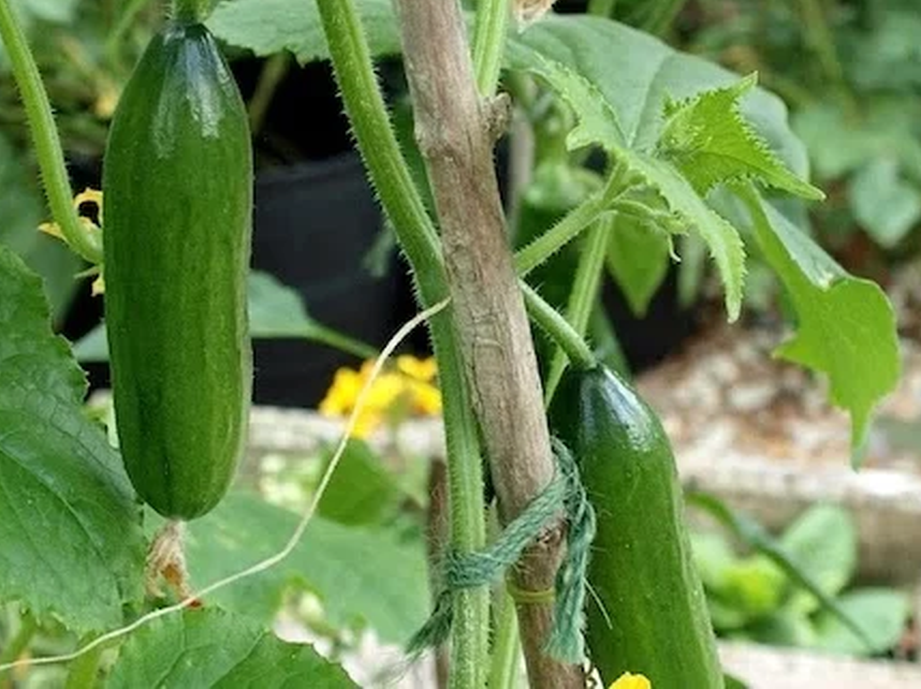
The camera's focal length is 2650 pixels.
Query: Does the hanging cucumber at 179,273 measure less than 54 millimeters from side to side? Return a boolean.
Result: True
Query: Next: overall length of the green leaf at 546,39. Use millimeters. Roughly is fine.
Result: 182 millimeters
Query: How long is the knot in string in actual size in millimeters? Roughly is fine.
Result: 59 millimeters
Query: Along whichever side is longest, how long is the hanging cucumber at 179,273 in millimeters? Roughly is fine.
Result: 124 millimeters
